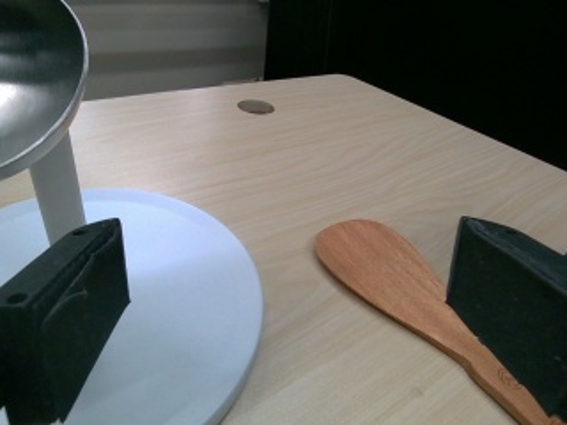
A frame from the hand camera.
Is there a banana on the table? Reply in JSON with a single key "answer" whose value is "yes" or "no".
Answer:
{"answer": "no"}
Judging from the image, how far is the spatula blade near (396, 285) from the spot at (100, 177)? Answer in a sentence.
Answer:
It's about 9.9 inches.
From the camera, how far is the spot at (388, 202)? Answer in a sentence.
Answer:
The spot at (388, 202) sits about 14.2 inches away.
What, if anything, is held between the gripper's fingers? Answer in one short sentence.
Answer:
The gripper isn't holding anything between its fingers.
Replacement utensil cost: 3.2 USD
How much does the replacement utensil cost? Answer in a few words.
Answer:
3.2 USD
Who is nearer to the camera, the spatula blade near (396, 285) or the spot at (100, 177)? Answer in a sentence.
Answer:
The nearer one is the spatula blade near (396, 285).
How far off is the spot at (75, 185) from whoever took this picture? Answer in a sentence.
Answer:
It's about 6.6 inches away.
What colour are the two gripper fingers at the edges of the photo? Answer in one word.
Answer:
Black
